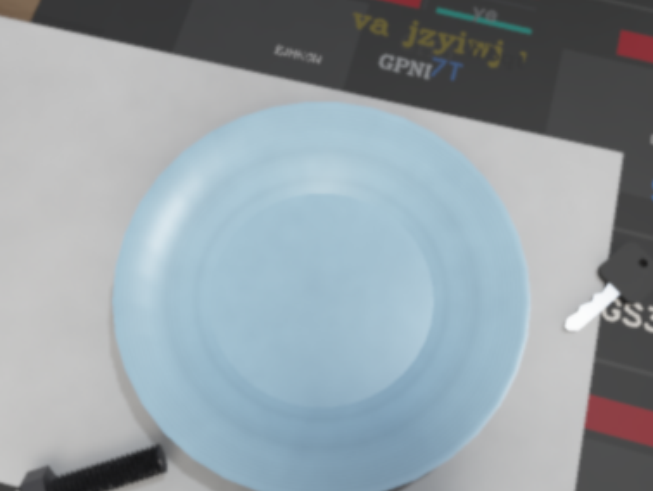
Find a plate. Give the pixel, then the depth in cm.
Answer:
(322, 301), 30.0 cm

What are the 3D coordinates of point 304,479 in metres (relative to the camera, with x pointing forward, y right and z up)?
(0.262, -0.008, -0.085)

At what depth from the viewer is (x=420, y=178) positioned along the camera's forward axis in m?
0.311

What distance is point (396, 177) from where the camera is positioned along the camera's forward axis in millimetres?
313

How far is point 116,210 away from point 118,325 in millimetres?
60

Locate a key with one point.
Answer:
[621, 282]

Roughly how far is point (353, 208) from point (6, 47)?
18.1cm

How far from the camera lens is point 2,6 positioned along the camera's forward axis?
1.291 meters

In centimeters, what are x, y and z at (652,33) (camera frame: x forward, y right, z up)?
(35.3, 15.3, 9.9)

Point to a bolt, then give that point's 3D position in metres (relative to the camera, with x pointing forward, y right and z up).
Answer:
(83, 484), at (0.262, -0.089, -0.088)

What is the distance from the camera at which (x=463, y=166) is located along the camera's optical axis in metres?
0.307

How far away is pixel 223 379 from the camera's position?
0.285 metres

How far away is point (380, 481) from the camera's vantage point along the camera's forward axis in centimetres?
26.1

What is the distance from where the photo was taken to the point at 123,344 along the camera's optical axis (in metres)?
0.278

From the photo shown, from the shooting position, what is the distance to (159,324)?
0.286 meters
